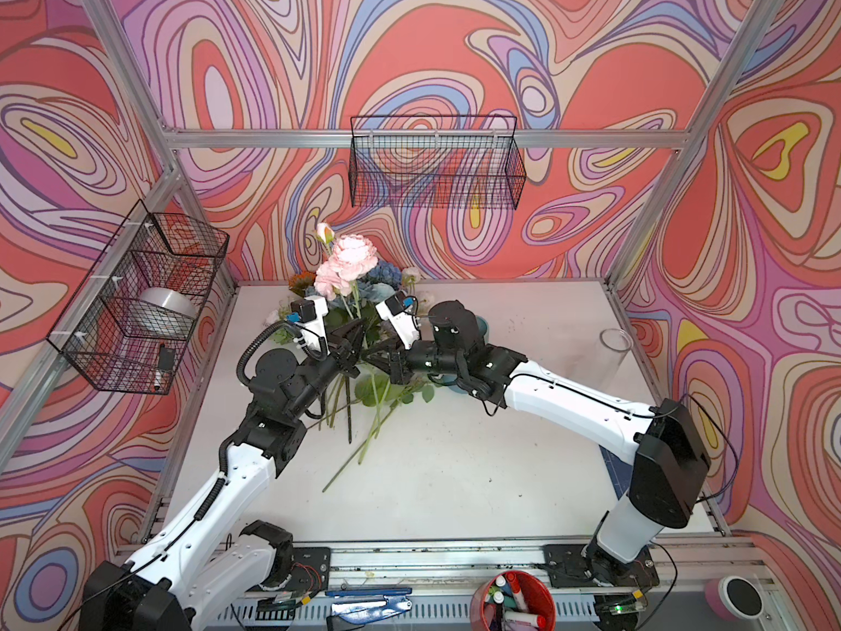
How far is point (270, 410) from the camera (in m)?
0.581
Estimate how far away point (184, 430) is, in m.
0.972
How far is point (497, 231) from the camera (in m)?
1.163
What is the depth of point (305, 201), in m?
1.074
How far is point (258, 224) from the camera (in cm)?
112.4
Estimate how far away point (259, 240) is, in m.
1.155
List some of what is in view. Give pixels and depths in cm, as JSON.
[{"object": "silver tape roll", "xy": [172, 313], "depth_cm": 71.1}]
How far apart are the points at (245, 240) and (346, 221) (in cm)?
30.2
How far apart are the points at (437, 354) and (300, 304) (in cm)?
23.3
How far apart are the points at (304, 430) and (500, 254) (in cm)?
84.2
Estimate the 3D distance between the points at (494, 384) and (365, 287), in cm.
51.2
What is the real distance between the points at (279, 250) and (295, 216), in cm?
12.8
